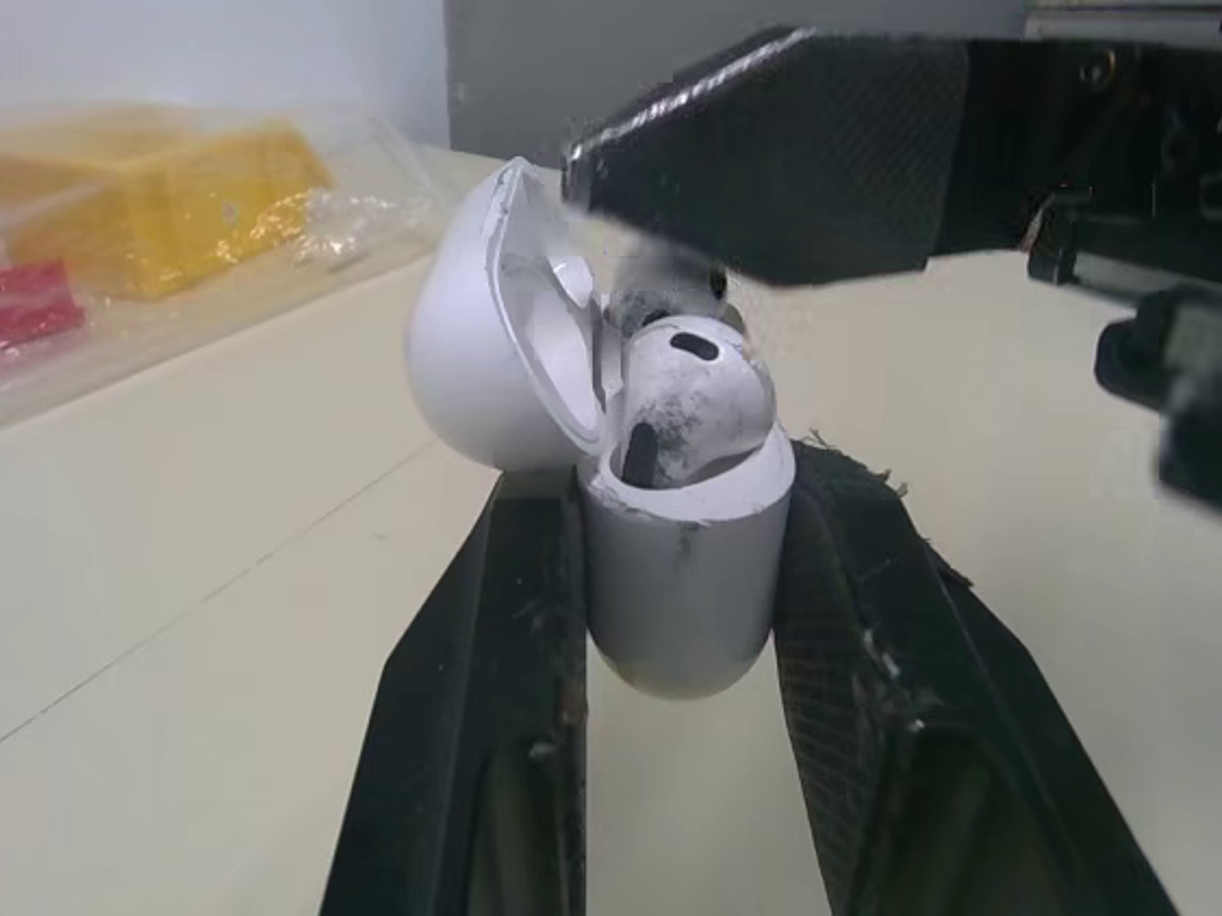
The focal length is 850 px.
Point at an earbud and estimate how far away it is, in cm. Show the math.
Position in the image: (697, 393)
Opposite edges: (623, 399), (772, 407)
Size in pixels = √((772 - 623)² + (407 - 399)²) = 149 px
Physical size ≈ 1.3 cm
Depth = focal length · physical size / size in pixels = 850 · 1.3 / 149 = 7.4 cm
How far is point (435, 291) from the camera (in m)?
0.076
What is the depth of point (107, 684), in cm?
22.3
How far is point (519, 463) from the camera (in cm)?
7.7
